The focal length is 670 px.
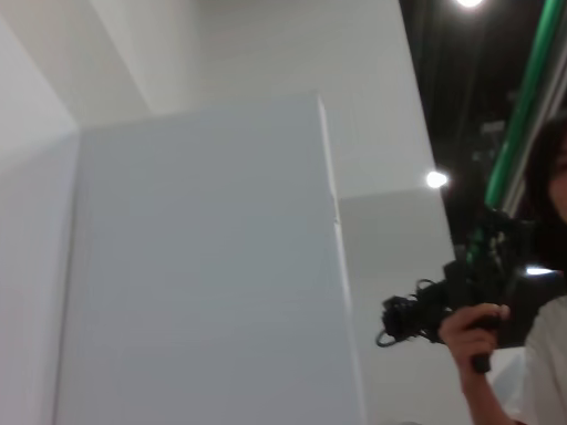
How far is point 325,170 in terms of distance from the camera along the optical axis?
0.959 m

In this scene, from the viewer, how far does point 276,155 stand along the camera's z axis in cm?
98.5

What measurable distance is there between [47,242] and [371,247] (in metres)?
1.381

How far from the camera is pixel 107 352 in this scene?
882 mm

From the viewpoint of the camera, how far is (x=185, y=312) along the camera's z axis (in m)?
0.890

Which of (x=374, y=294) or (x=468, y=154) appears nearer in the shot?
(x=374, y=294)

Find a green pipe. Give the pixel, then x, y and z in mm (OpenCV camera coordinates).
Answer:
[537,66], at (1312, -755, 3546)

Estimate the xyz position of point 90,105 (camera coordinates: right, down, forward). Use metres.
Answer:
(-0.331, -0.183, 1.147)

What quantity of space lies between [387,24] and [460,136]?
2819mm

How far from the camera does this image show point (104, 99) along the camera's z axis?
123.0 centimetres

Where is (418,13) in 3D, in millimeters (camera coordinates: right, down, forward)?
(806, -1196, 4079)

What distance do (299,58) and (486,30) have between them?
7.004 feet

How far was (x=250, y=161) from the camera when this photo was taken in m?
0.987

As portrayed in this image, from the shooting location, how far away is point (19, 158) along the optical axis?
33.48 inches

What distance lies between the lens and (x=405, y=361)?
1979 millimetres

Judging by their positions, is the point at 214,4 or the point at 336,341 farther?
the point at 214,4

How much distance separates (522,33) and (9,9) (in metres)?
3.804

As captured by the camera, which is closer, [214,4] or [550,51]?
[214,4]
